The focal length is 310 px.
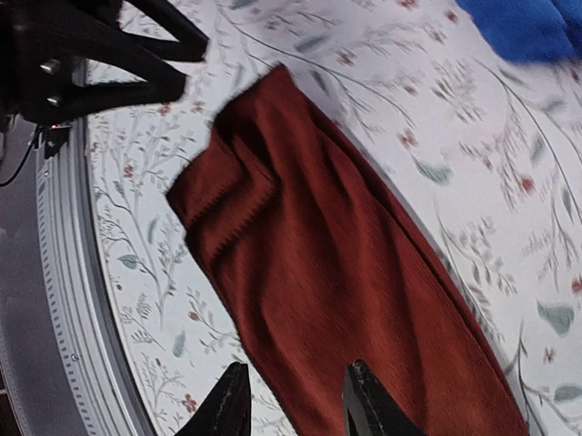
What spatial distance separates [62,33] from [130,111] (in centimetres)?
25.3

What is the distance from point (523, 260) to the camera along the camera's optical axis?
6.19 inches

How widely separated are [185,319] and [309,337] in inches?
4.49

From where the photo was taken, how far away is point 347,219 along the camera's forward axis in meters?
0.19

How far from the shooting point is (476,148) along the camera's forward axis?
177 millimetres

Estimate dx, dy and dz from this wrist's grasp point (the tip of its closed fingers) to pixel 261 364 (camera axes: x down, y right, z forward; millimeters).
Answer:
(48, -22, 98)

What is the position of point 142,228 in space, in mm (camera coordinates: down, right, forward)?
(12, -145, 274)

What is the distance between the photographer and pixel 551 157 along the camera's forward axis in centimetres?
15.5

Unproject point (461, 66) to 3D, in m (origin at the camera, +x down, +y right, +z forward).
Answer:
(-0.109, 0.123, 0.184)

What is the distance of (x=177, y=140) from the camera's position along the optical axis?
0.890ft

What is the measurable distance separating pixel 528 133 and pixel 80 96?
267 mm

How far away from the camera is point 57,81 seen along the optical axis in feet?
0.35

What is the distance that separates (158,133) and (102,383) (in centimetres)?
29.5

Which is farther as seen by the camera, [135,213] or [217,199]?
[135,213]

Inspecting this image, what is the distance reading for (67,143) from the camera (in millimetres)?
364

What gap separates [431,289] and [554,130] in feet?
0.47

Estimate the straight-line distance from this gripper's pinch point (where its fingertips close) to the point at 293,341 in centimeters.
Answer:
10.4

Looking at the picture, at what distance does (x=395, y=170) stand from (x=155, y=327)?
0.24 m

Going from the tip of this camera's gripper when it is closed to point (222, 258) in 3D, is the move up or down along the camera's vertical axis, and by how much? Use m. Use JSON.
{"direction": "up", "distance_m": 0.023}

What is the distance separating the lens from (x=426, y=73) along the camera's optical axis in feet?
0.64

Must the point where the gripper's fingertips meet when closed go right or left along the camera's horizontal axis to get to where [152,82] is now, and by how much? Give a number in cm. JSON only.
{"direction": "left", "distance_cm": 6.4}

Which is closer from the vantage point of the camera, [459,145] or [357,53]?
[459,145]

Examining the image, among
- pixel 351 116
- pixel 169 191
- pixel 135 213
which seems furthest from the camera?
pixel 135 213

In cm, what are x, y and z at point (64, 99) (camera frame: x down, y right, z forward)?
(-5.6, -11.0, 11.4)

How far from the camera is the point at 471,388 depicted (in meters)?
0.15

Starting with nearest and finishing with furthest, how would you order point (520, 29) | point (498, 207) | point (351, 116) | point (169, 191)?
point (520, 29) < point (498, 207) < point (351, 116) < point (169, 191)

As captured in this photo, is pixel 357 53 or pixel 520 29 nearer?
pixel 520 29
